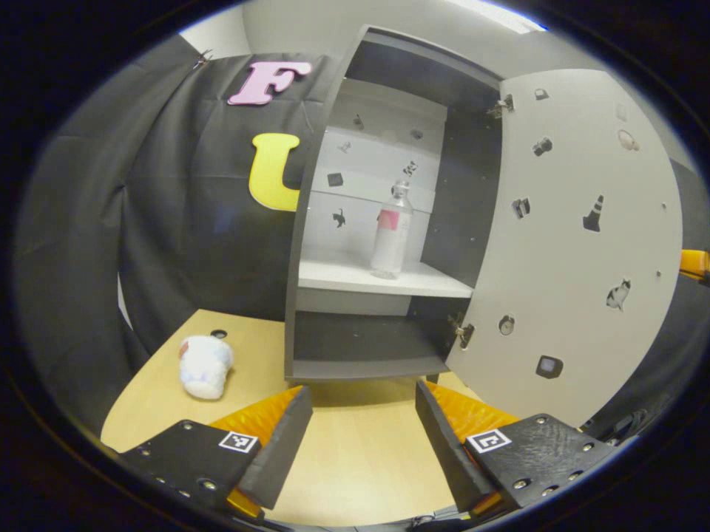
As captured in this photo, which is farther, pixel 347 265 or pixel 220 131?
pixel 220 131

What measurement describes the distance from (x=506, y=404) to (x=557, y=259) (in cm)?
31.1

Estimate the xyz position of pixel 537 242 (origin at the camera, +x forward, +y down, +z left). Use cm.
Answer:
(31.3, -4.8, -30.9)

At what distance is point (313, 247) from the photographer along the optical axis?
0.650 metres

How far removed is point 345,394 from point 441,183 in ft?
2.463

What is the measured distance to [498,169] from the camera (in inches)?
16.09

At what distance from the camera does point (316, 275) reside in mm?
402

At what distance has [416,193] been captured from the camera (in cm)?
67.2

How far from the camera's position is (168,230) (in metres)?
0.674

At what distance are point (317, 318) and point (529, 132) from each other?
2.517 feet

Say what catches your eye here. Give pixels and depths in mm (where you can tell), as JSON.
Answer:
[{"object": "white shelf", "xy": [364, 278], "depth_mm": 431}, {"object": "table", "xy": [357, 458]}, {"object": "cabinet door", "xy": [572, 244]}, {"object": "bottle", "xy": [392, 233], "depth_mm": 431}]

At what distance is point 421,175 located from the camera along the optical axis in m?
0.661

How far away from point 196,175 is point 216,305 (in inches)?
22.57

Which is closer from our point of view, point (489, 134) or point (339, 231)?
point (489, 134)

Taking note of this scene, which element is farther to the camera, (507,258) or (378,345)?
(378,345)

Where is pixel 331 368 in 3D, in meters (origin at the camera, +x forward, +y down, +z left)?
(0.467, 0.252, 0.052)

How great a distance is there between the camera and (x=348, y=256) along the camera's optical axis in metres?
0.621

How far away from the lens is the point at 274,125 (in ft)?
2.251
